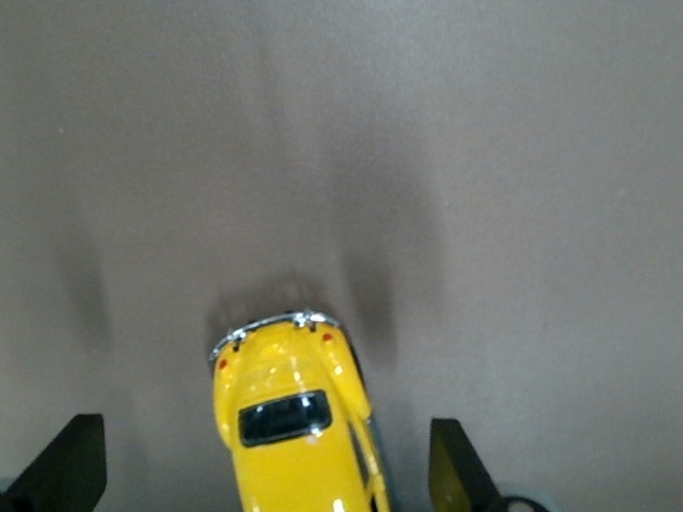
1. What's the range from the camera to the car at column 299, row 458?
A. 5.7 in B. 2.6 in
A.
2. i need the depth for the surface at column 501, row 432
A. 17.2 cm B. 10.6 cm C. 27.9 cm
A.
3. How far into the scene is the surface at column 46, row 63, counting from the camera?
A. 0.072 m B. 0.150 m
B.
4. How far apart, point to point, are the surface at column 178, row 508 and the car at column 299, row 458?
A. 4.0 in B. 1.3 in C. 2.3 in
C.
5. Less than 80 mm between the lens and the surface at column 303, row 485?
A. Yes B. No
B.
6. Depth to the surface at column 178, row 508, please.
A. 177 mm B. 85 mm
A.
